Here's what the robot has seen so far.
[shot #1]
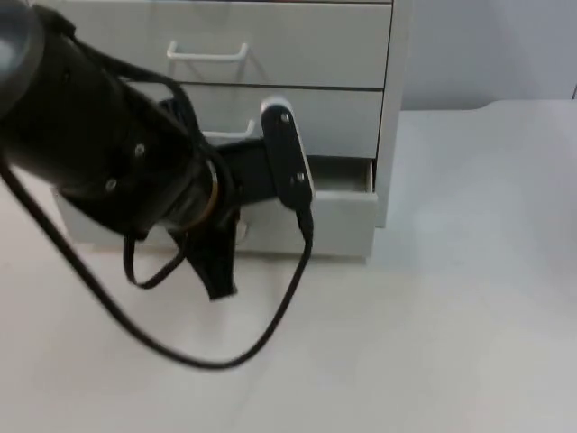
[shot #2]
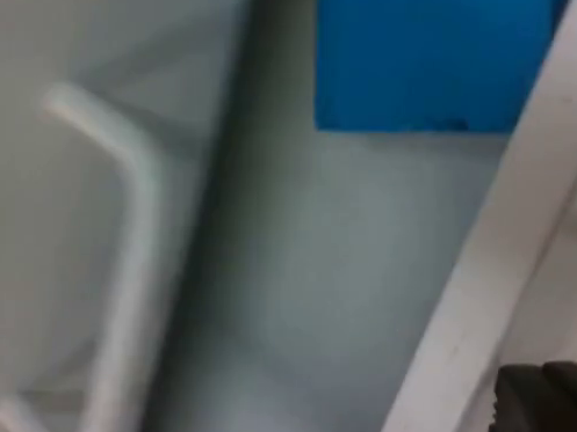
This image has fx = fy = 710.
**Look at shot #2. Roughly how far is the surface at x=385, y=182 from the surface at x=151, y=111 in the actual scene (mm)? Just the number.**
81

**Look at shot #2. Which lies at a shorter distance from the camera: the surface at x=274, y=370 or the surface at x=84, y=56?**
surface at x=84, y=56

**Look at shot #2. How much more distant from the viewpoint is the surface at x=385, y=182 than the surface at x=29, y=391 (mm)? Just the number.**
61

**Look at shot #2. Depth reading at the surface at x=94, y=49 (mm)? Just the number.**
130

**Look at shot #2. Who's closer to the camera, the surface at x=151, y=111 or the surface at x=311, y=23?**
surface at x=151, y=111

